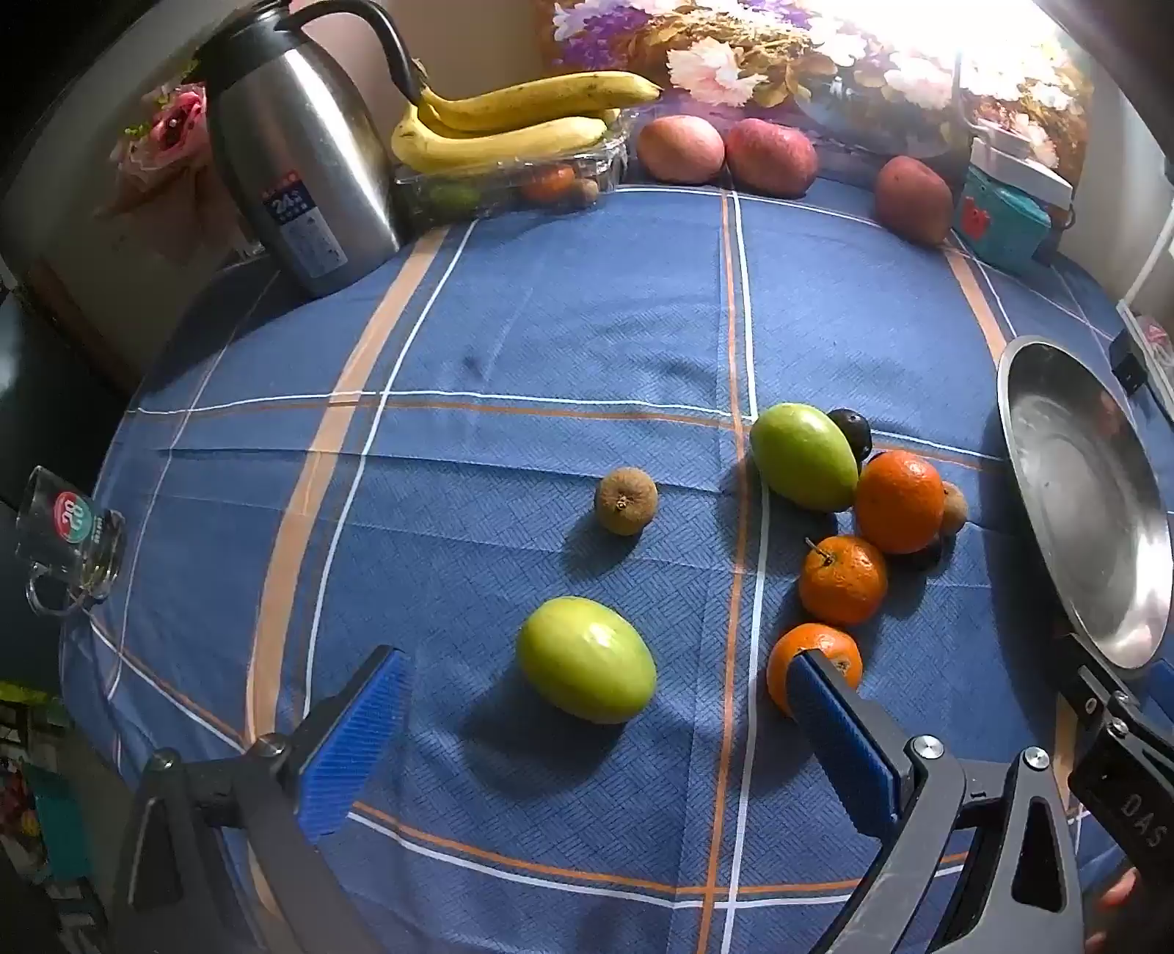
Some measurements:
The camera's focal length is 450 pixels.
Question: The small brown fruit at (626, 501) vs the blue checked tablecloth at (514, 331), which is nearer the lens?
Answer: small brown fruit

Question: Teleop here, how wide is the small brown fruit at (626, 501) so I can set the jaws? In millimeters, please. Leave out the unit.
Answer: 25

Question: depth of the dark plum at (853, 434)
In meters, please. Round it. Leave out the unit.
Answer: 0.18

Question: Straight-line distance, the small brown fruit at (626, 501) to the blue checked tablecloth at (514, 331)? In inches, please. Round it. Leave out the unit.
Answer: 5

